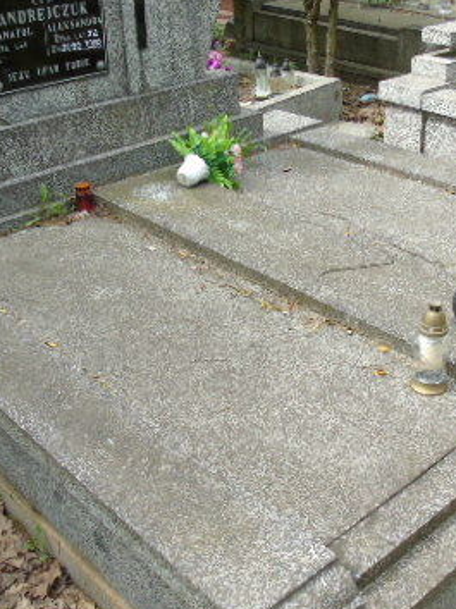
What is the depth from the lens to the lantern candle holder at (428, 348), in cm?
175.7
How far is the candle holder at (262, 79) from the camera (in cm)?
359.5
